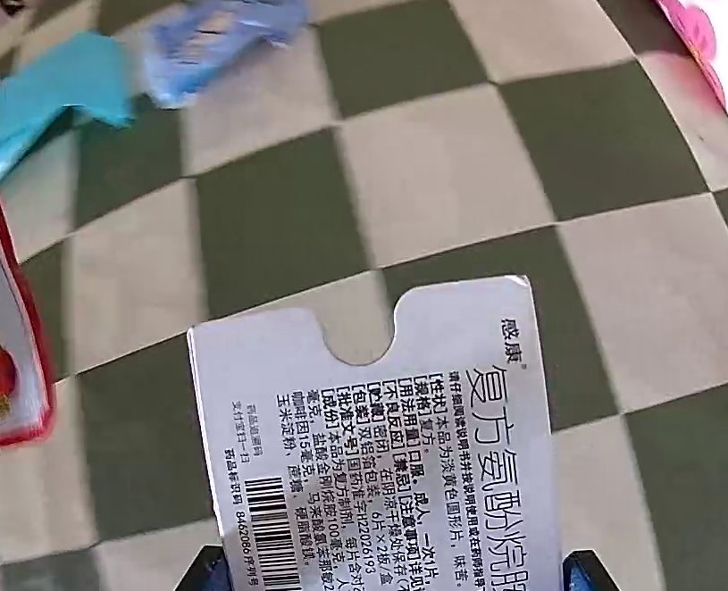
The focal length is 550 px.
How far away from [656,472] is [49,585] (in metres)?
0.275

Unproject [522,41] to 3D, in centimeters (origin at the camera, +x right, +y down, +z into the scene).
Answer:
(7.9, -13.8, 26.2)

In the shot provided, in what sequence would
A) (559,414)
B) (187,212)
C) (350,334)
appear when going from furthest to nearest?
(187,212)
(350,334)
(559,414)

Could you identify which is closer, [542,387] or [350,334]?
[542,387]

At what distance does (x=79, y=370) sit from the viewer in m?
0.241

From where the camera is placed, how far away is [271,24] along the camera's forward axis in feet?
0.893

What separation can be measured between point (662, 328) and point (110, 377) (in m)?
0.240

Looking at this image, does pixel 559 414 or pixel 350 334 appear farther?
pixel 350 334

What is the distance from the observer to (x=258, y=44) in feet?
0.961

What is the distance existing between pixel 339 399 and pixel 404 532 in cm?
3.0

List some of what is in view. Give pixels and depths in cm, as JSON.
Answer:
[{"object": "bag", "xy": [26, 125], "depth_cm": 27.3}, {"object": "white medicine box", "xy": [391, 567], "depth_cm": 10.1}, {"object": "desk", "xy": [625, 306], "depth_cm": 20.3}, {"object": "wrapper", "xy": [221, 26], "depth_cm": 27.6}]

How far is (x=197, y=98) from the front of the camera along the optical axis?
0.943 ft

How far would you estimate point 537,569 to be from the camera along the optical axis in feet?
0.325

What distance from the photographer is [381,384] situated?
4.27 inches

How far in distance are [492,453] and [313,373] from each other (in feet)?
0.129

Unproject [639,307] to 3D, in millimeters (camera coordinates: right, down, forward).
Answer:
(109, 1, 202)

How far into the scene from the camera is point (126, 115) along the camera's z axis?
0.290m

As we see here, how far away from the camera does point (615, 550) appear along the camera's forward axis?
0.171 metres
